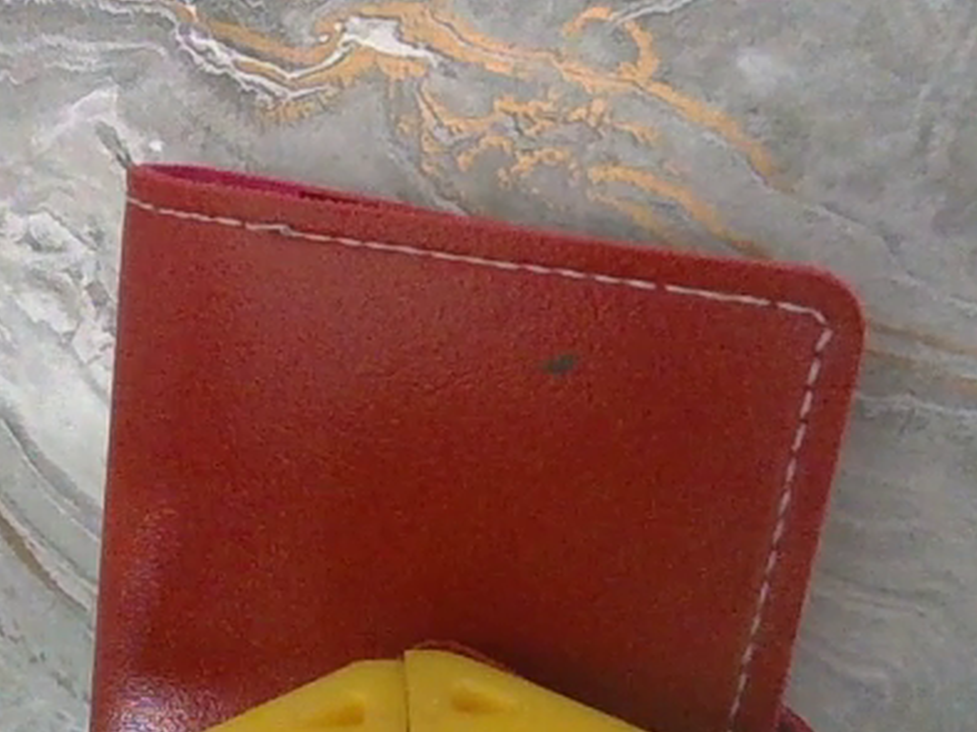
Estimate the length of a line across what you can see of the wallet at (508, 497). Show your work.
Physical size ≈ 7.1 cm
Edges: (110, 469), (820, 519)
Size in the image = sqrt((820 - 110)^2 + (519 - 469)^2) = 712 px
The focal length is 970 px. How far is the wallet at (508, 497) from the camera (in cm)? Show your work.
Distance = focal length * physical size / size in the image = 970 * 7.1 / 712 = 9.7 cm
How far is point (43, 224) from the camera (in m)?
0.127
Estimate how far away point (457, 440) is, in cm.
9.0
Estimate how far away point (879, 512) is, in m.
0.091
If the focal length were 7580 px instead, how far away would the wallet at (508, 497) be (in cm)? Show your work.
Distance = focal length * physical size / size in the image = 7580 * 7.1 / 712 = 75.6 cm
